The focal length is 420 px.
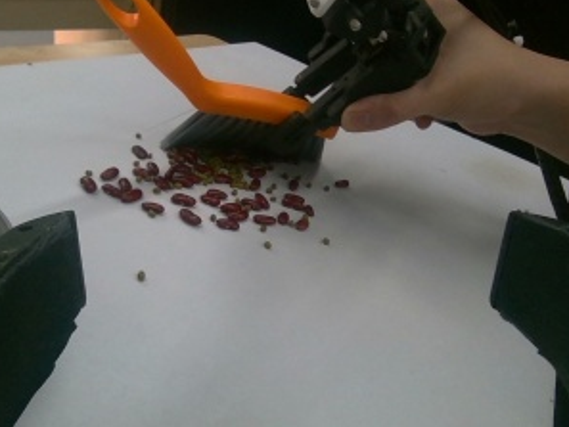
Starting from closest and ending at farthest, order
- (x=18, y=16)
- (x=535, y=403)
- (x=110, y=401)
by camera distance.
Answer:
(x=110, y=401) → (x=535, y=403) → (x=18, y=16)

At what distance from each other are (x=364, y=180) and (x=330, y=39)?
135mm

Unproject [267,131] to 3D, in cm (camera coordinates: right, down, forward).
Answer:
(-1.4, -6.3, 32.2)

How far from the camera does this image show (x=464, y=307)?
28.1cm

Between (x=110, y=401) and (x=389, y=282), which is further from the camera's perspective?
(x=389, y=282)

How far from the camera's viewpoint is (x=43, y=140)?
0.967 ft

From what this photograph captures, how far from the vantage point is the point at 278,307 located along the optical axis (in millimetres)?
232

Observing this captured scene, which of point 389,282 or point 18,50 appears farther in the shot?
point 18,50

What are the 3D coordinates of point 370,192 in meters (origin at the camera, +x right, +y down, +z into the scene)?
(0.075, -0.018, 0.376)

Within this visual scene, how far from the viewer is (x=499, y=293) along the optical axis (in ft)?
0.307

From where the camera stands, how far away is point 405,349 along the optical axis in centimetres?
23.5

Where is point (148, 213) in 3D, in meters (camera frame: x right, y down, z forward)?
(-0.089, 0.000, 0.264)

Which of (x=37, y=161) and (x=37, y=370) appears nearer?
(x=37, y=370)

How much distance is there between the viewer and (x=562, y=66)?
28.8 centimetres

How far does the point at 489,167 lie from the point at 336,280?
1.123 ft

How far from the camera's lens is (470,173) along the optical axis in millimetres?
485

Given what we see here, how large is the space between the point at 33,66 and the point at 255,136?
0.253m

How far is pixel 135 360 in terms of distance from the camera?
0.586 ft

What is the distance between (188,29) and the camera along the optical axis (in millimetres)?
1431

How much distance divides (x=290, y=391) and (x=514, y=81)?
0.776 ft

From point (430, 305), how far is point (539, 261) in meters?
0.201

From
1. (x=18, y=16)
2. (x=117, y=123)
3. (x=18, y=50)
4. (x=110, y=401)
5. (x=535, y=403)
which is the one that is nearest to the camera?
(x=110, y=401)

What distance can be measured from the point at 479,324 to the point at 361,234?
96 mm
